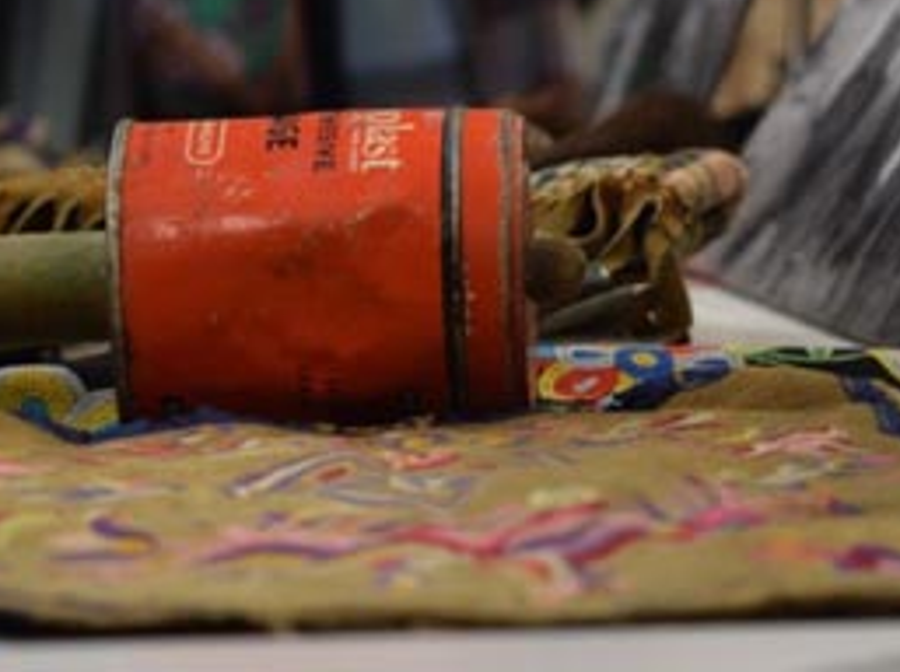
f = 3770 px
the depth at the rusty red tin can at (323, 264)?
Maybe 108.0 cm.
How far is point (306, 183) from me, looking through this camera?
Around 108.8 cm.
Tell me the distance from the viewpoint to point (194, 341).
About 109.1 cm.
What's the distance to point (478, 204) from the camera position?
It's roughly 108.4 cm from the lens.
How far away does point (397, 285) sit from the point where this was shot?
About 108.3 cm.
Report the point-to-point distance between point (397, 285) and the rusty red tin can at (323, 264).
The distance is about 2.2 cm.
